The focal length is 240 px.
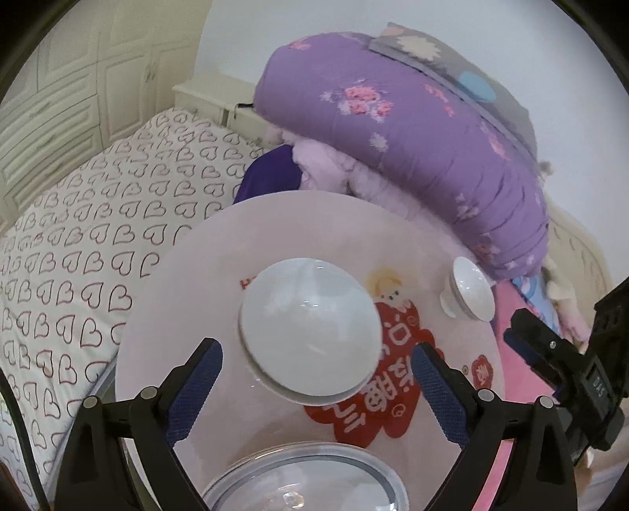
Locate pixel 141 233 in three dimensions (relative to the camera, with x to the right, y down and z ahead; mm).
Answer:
(-615, -143, 703)

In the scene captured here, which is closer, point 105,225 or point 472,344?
point 472,344

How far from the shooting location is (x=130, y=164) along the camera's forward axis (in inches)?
31.88

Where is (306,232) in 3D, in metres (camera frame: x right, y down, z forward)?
(-0.018, -0.067, 0.394)

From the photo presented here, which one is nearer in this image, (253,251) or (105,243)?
(253,251)

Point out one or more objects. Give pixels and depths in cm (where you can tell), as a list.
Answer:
- round worktop [189,299]: 26.9 cm
- stacked bowls [309,334]

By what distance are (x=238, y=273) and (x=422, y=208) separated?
62.5 cm

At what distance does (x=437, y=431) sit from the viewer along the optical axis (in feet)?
0.959

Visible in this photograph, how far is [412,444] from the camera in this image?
0.271m

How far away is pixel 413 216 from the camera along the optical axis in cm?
74.8

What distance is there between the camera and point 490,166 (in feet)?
1.692

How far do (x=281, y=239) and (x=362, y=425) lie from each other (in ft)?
0.923

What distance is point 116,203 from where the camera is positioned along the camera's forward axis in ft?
2.315

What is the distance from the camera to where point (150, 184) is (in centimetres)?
80.4

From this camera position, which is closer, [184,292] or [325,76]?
[184,292]

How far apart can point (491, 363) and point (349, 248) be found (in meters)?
0.391

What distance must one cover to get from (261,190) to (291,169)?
0.452 feet

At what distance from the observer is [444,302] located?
0.424 metres
